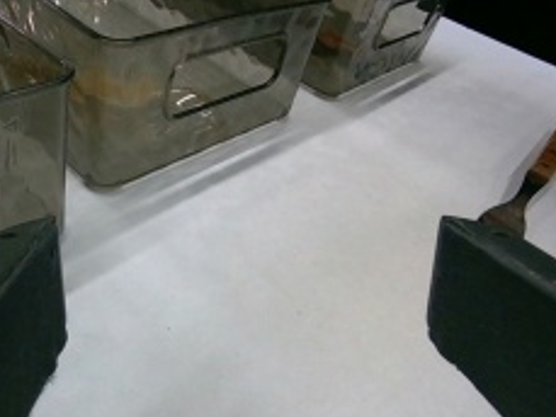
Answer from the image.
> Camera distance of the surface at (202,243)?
I'd say 23 centimetres.
